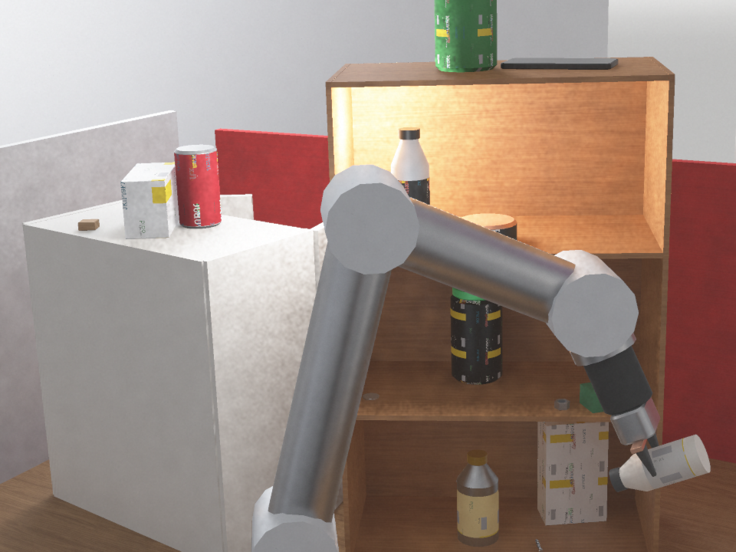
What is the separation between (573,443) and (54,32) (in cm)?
307.7

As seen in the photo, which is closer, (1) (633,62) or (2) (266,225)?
(1) (633,62)

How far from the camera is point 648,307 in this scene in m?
1.798

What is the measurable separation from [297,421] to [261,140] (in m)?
1.128

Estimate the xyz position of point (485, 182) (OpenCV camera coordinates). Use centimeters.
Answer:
(18.1, -14.4, 186.4)

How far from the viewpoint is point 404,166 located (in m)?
1.658

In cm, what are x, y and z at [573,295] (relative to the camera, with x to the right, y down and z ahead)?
(24.9, 2.4, 147.0)

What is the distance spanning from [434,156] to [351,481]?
51.0cm

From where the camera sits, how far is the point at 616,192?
1.848m

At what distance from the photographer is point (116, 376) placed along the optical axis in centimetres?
188.4

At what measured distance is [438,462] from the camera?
2000 mm

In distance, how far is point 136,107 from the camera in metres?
4.635

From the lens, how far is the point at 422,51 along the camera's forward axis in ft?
18.581

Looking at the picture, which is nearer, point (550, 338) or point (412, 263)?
point (412, 263)

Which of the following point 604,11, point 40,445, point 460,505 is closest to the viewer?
point 460,505

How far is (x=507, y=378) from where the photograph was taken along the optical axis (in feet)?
6.125

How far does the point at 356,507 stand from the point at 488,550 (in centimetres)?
21.3
